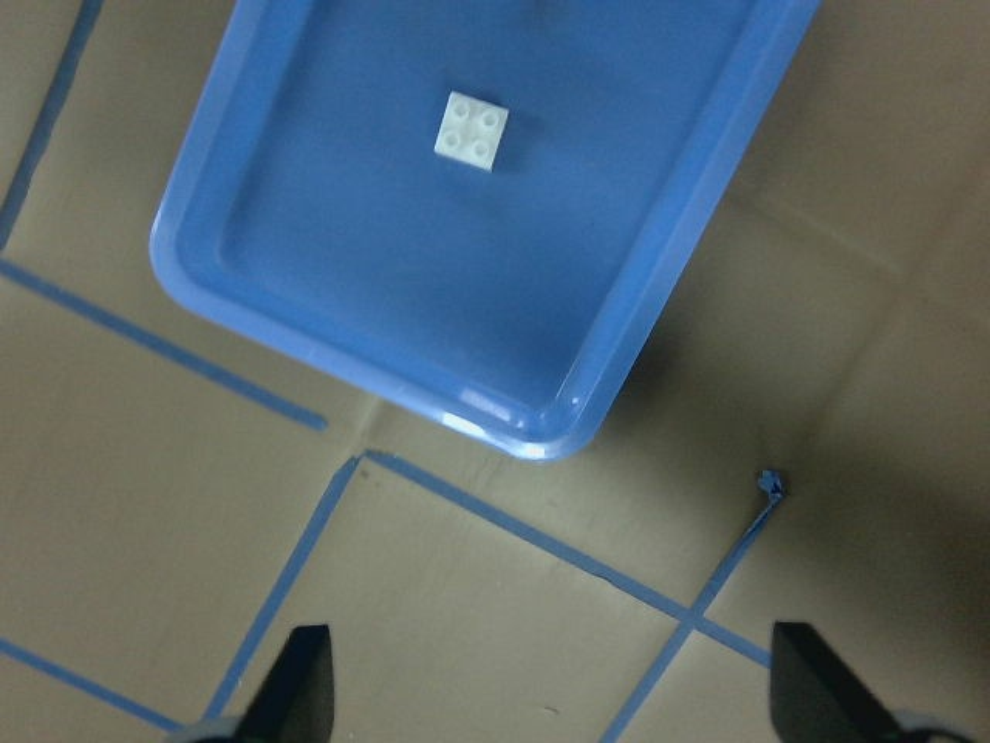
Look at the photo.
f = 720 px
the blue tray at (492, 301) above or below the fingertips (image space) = Above
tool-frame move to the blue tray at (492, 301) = Left: 2 cm, up: 7 cm, forward: 27 cm
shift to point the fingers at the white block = Left: 3 cm, up: 16 cm
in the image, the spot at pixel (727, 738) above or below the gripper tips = Below
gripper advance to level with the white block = 24 cm
